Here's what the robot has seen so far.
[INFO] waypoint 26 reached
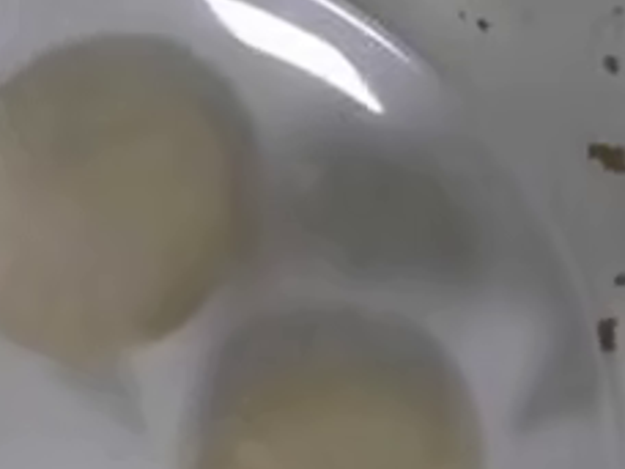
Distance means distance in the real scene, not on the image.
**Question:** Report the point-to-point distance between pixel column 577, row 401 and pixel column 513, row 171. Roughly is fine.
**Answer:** 7 cm

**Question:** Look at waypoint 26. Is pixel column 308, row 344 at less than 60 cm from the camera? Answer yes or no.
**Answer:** Yes

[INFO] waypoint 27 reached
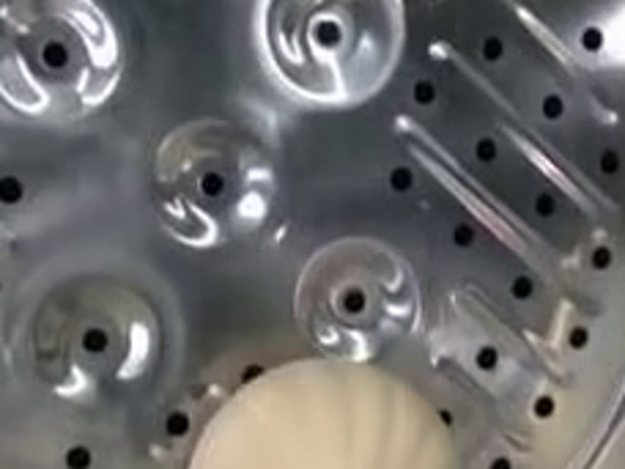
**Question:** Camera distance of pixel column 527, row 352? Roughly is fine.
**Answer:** 26 cm

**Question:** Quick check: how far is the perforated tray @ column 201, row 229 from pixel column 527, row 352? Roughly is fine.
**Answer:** 10 cm

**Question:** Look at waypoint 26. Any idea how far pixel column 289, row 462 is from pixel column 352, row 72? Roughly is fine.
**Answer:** 11 cm

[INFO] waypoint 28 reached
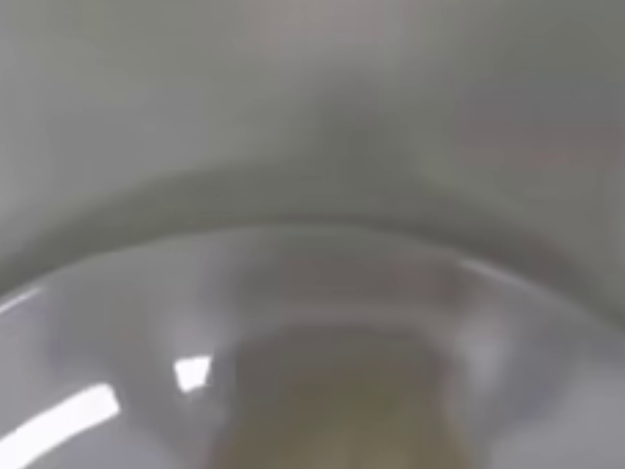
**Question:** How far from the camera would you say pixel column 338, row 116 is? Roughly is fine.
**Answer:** 28 cm

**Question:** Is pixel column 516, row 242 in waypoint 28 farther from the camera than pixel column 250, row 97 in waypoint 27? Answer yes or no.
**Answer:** Yes

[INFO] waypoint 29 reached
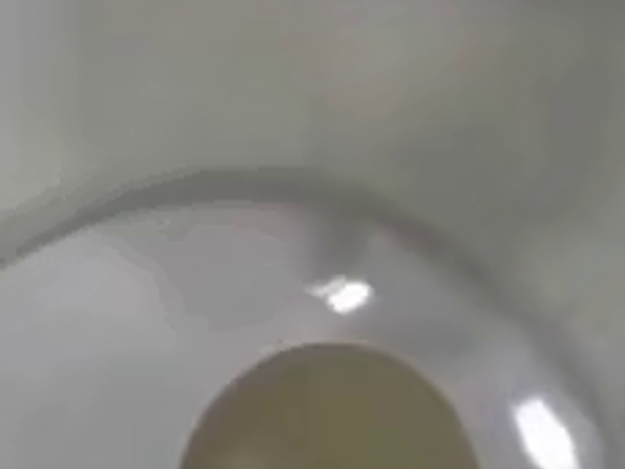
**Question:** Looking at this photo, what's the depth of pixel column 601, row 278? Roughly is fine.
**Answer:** 43 cm

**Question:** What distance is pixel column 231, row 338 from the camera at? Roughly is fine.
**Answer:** 38 cm

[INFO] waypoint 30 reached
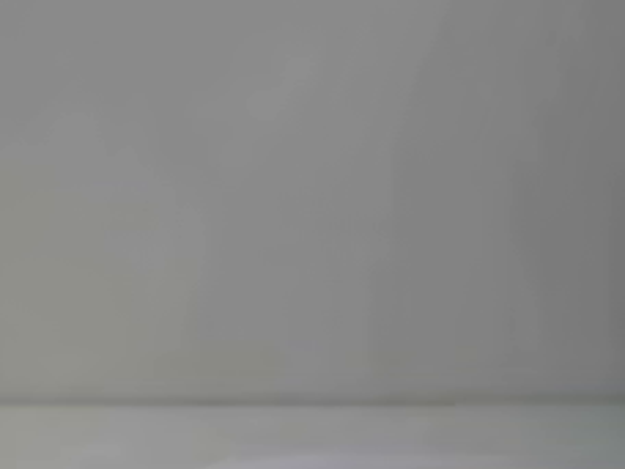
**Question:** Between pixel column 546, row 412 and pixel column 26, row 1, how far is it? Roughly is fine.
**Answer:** 44 cm

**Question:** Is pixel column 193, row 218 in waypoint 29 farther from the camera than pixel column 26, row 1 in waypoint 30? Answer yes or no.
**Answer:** No

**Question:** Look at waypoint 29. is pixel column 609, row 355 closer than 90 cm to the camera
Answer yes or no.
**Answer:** Yes

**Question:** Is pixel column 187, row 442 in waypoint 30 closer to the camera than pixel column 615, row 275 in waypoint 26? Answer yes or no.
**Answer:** No

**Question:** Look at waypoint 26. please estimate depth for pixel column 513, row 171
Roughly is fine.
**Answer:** 28 cm

